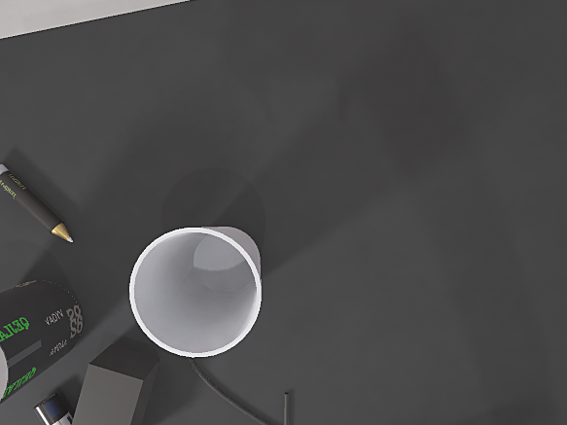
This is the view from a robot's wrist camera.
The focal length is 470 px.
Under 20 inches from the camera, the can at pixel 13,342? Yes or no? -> Yes.
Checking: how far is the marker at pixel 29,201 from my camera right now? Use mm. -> 413 millimeters.
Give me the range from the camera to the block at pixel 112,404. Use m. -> 0.395 meters.
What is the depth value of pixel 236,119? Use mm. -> 408 millimeters.
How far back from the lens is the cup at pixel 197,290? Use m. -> 0.405 meters.
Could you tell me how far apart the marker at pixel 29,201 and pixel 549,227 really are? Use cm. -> 44.8 centimeters.
